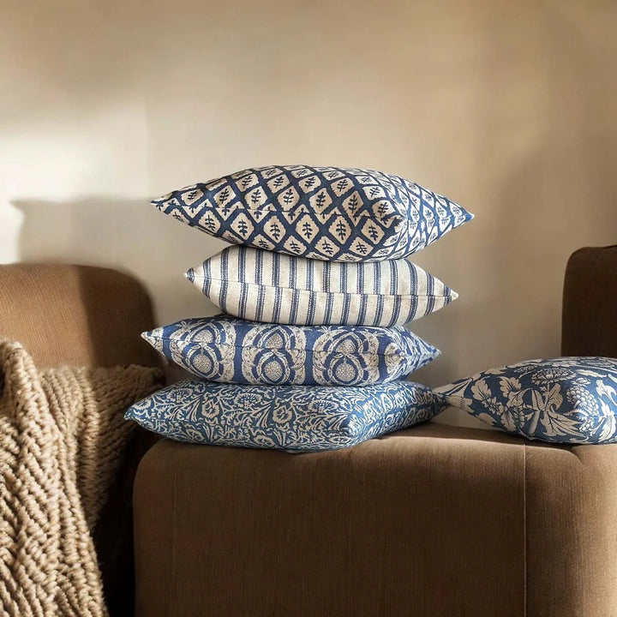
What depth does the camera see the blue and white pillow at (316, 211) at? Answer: It's roughly 1.73 metres from the lens.
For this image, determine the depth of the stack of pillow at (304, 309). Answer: Approximately 1.75 metres.
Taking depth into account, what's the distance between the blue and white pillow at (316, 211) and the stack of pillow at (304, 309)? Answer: They're about 0.16 metres apart.
